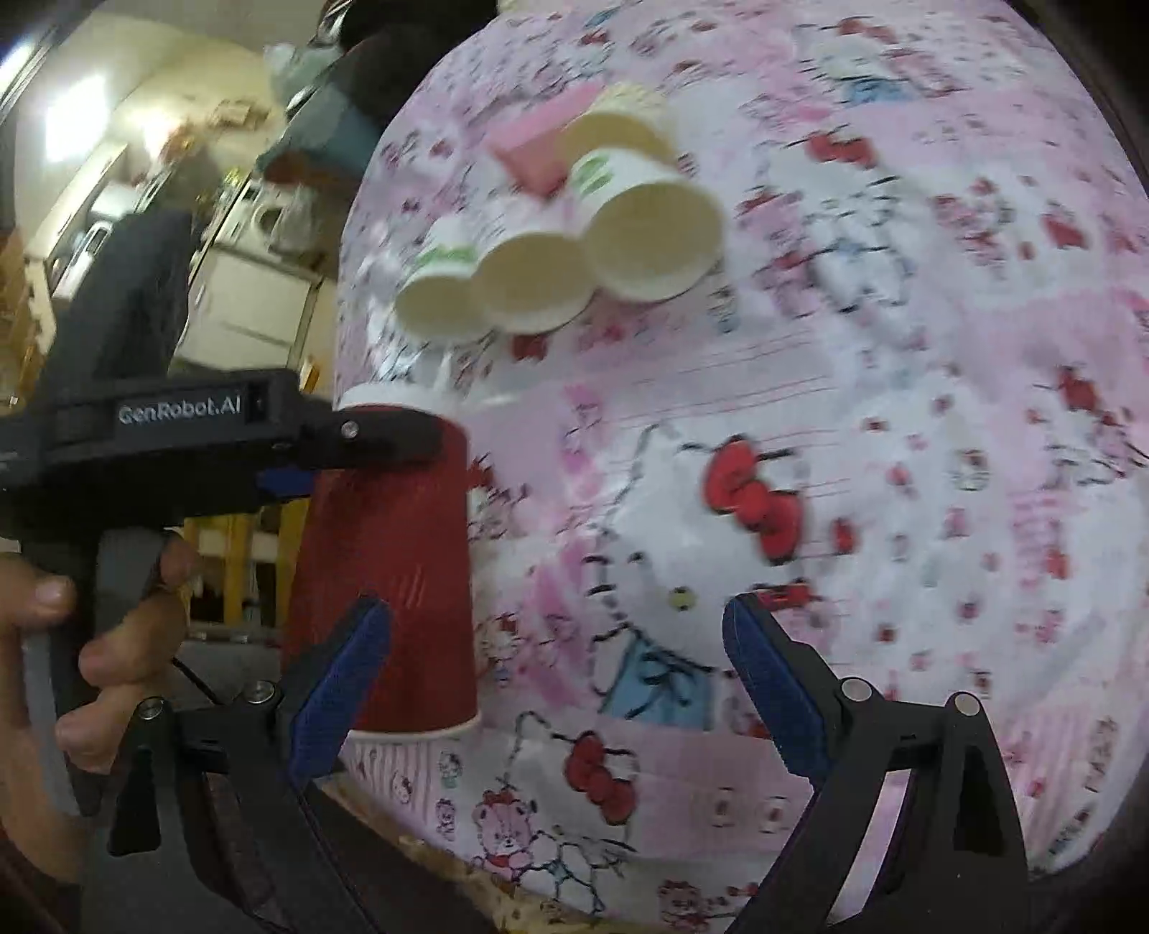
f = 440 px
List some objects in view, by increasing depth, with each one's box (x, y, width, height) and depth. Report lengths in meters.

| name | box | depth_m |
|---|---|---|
| white paper cup | [568, 149, 157, 153] | 0.180 |
| white paper cup | [558, 82, 120, 85] | 0.180 |
| white paper cup | [473, 194, 123, 140] | 0.221 |
| pink box | [484, 81, 121, 116] | 0.245 |
| white paper cup | [394, 214, 96, 128] | 0.267 |
| white cabinet | [176, 249, 139, 120] | 1.931 |

